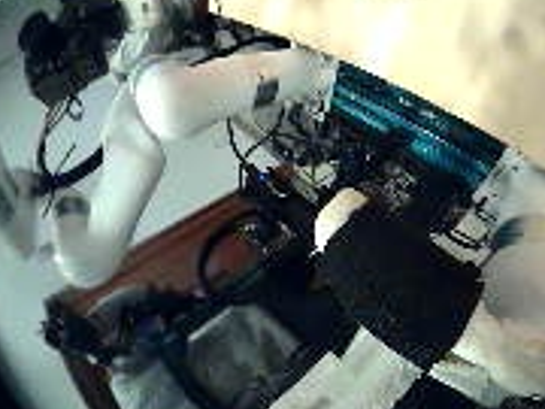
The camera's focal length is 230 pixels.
Input: Measure how far the spot at <355, 74> and the spot at <522, 116> are from each other. Answer in centimetres. Roughly is fine. Format: JSON
Output: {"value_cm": 28}
Input: Am I right that the spot at <428, 65> is closer to the camera than the spot at <531, 268>, or not? Format: JSON
Output: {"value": false}
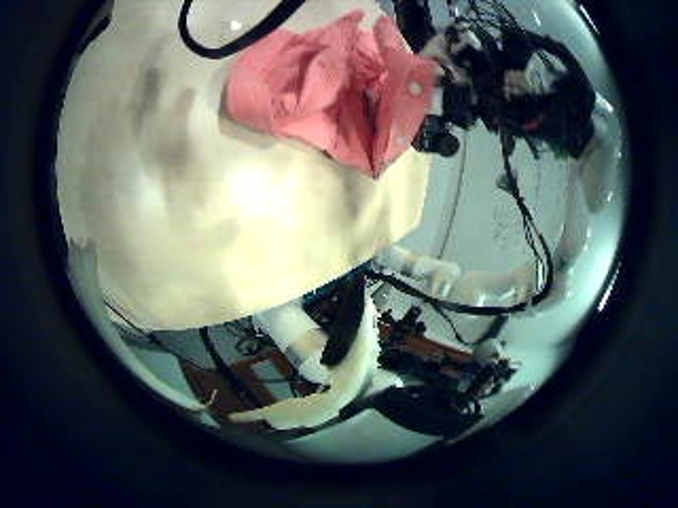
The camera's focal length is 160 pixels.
Input: Measure how far the spot at <227, 125> and the spot at <234, 246> are from each other. Answer in centimetres. Roughly is fine. Format: JSON
Output: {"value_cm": 16}
Input: Am I right that the spot at <380, 291> is closer to the camera than the spot at <234, 246>, or not? Format: JSON
Output: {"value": false}
